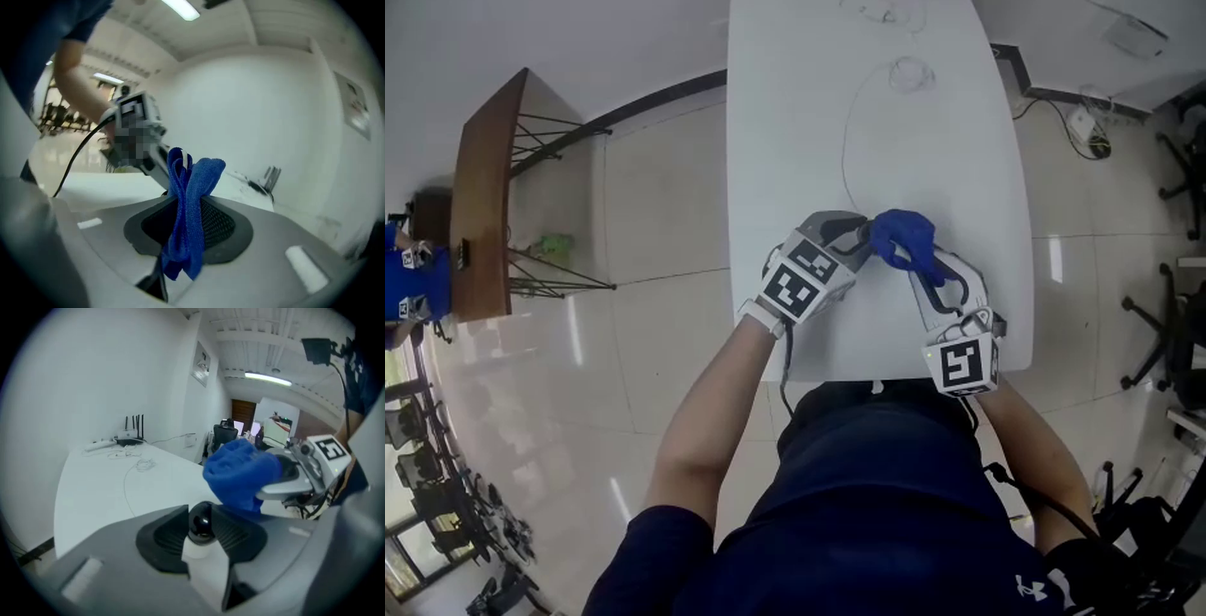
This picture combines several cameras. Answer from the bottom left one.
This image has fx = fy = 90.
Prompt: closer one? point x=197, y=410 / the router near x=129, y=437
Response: The router near x=129, y=437

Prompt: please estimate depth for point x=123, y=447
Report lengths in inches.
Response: 20.6 inches

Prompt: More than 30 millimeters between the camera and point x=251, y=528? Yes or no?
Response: Yes

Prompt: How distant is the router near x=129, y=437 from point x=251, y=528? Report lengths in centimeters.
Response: 74.6 centimeters

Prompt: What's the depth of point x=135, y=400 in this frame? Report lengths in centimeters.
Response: 66.0 centimeters

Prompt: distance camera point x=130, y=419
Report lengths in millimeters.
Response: 698 millimeters

